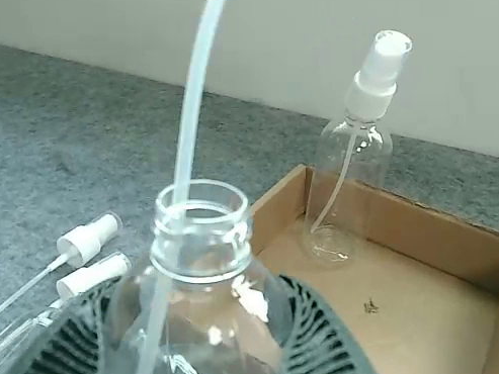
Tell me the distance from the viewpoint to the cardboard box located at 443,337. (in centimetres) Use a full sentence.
In this image, the depth of the cardboard box located at 443,337 is roughly 25.5 centimetres.
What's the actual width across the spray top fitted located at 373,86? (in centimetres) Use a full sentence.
The true width of the spray top fitted located at 373,86 is 1.8 centimetres.
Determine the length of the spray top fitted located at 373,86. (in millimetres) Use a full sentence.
End to end, the spray top fitted located at 373,86 spans about 45 millimetres.
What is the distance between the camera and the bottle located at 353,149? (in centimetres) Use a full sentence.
Seen from the camera, the bottle located at 353,149 lies at a depth of 25.3 centimetres.
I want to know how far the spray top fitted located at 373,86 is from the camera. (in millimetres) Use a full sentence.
The camera is separated from the spray top fitted located at 373,86 by 226 millimetres.
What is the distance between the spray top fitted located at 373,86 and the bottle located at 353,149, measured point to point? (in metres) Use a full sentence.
A string stretched from the spray top fitted located at 373,86 to the bottle located at 353,149 would measure 0.039 metres.
